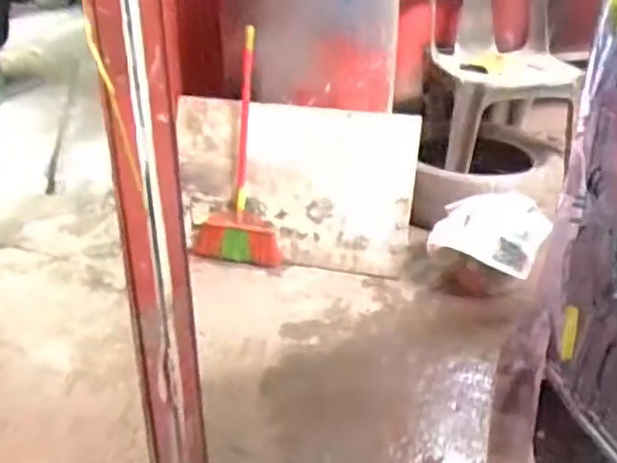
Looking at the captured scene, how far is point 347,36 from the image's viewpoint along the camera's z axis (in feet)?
6.061

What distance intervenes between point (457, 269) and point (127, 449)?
2.795ft

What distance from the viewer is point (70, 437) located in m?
1.246

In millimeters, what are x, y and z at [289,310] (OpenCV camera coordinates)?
(-47, 194, 1619)

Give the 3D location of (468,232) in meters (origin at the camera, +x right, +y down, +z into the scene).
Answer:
(0.380, 0.003, 1.572)

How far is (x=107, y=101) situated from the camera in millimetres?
692

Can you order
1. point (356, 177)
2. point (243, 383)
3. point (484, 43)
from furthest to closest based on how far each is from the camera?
point (484, 43) > point (356, 177) > point (243, 383)

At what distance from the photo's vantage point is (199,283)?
1.750m

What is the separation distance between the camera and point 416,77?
2.499m

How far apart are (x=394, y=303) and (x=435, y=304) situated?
100mm

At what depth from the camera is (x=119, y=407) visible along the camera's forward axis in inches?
51.23

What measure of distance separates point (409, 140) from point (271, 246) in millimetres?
463

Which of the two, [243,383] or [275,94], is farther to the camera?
[275,94]

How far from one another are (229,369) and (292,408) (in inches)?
7.65

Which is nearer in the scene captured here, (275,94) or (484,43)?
(275,94)

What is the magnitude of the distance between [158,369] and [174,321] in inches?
2.62

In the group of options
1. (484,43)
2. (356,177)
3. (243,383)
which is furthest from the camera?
(484,43)

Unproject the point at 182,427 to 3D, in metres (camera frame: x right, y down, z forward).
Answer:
(-0.164, 0.254, 0.858)

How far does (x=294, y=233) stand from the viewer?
176.9 centimetres

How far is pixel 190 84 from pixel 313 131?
19.65 inches

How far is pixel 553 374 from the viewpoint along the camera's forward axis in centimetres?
72.3

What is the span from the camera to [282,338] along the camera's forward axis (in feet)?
4.902

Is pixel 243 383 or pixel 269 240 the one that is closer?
pixel 243 383
